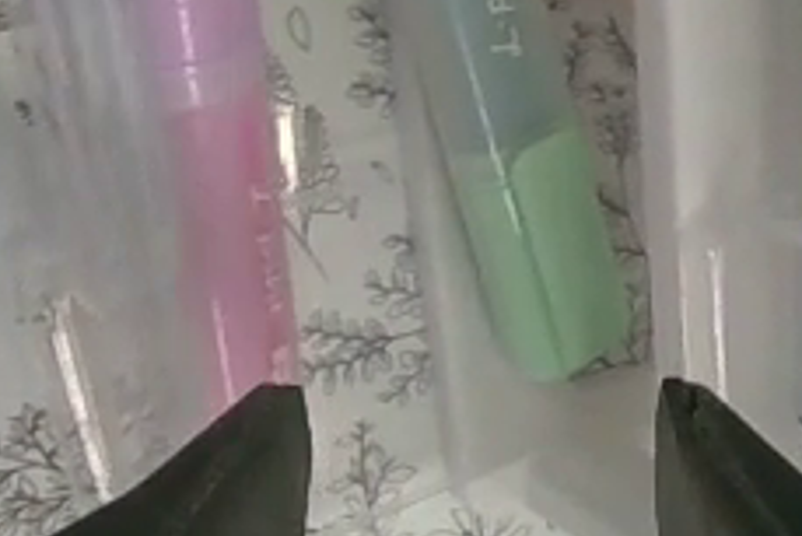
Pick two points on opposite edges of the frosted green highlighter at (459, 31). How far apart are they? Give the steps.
True size ~ 2.5 cm
Edges: (400, 47), (546, 9)
Size in the image = sqrt((546 - 400)**2 + (47 - 9)**2) = 151 px
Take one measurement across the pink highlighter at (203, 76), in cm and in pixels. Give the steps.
True size ~ 1.6 cm
Edges: (152, 83), (263, 68)
Size in the image = sqrt((263 - 152)**2 + (83 - 68)**2) = 112 px
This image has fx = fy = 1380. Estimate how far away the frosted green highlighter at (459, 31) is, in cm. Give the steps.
Depth = focal length * true size / size in the image = 1380 * 2.5 / 151 = 22.8 cm
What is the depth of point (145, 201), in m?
0.21
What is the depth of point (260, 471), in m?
0.12
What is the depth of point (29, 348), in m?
0.21
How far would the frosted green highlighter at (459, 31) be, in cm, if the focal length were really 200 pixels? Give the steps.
Depth = focal length * true size / size in the image = 200 * 2.5 / 151 = 3.3 cm
